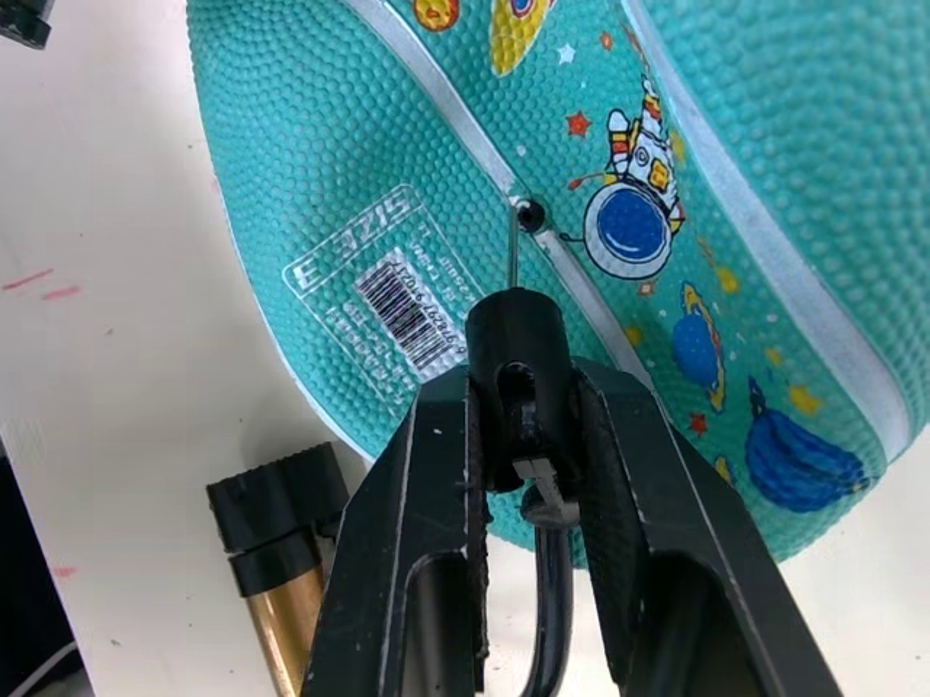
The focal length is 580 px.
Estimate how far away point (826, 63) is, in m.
0.065
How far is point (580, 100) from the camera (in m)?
0.123
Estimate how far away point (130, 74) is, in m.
0.230
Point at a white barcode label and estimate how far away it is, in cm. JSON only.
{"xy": [430, 341], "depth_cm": 13.6}
